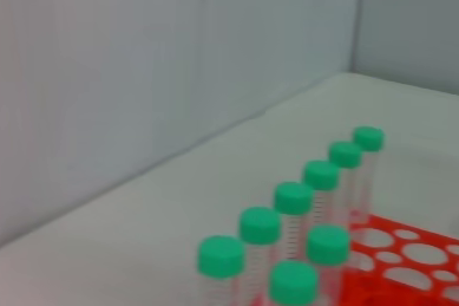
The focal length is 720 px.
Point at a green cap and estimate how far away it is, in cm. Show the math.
Position in the image: (294, 280)
Opposite edges: (270, 284), (316, 284)
Apparent size = 316 - 270 = 46 px
True size ≈ 1.9 cm
Depth = focal length * true size / apparent size = 720 * 1.9 / 46 = 29.7 cm
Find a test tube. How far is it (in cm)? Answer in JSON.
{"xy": [221, 253], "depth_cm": 31.1}
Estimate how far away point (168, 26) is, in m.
0.622
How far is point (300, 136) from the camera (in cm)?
76.0
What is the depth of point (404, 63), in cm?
97.3
